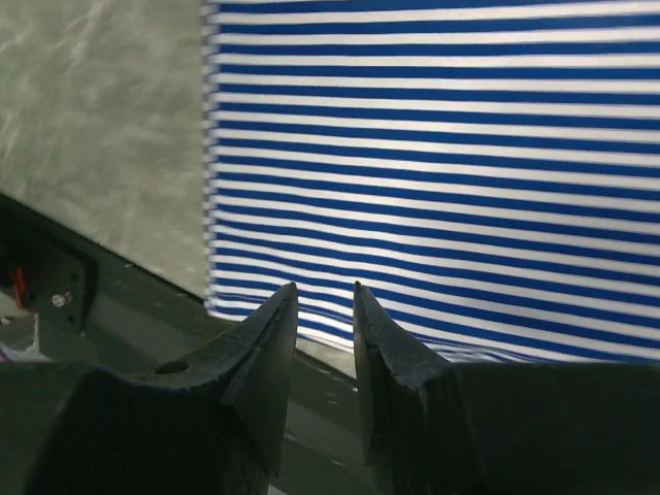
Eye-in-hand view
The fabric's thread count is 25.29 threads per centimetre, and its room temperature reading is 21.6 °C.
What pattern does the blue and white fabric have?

Stripes

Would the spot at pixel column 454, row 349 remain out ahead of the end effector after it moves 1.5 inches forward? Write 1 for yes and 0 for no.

0

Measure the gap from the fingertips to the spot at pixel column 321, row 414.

6.0 inches

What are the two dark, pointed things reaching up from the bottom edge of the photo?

Gripper fingers

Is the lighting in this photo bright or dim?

Fairly dim

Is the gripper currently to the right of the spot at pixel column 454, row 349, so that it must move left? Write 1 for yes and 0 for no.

0

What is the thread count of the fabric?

25.29 threads per centimetre

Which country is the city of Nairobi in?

Nairobi is in Kenya.

